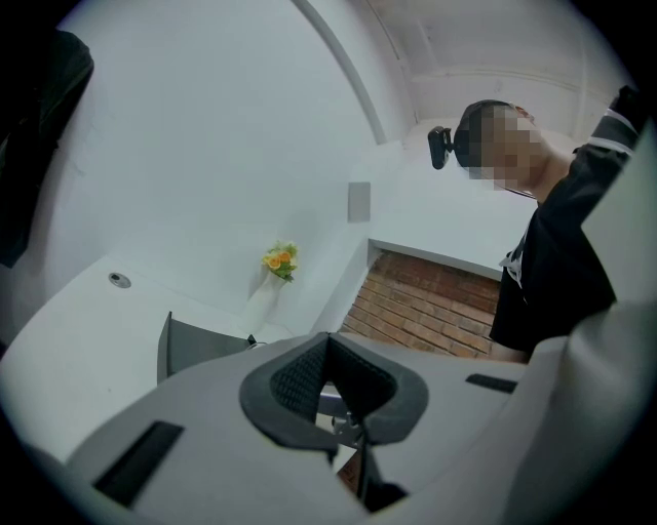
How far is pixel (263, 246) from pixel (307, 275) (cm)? 27.8 cm
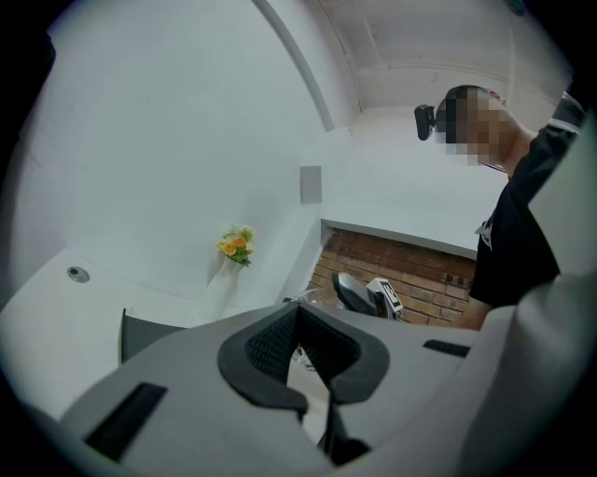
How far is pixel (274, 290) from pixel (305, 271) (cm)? 21.0 cm
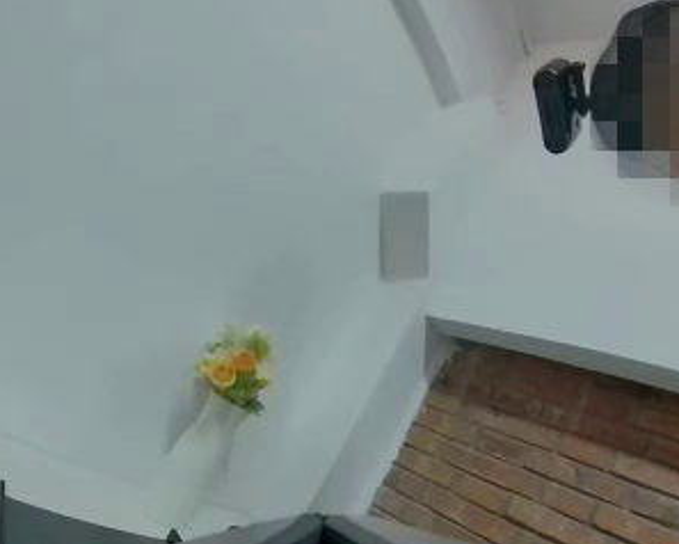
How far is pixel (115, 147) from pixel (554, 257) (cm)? 88.5 cm
